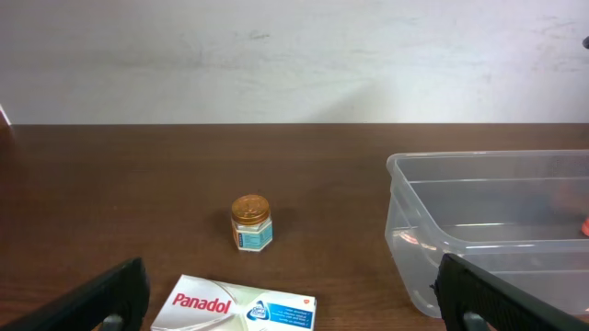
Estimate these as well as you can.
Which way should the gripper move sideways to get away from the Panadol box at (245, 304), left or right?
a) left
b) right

b

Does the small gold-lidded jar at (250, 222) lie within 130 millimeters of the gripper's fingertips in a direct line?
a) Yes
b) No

b

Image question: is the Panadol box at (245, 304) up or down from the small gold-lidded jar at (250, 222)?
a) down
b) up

a

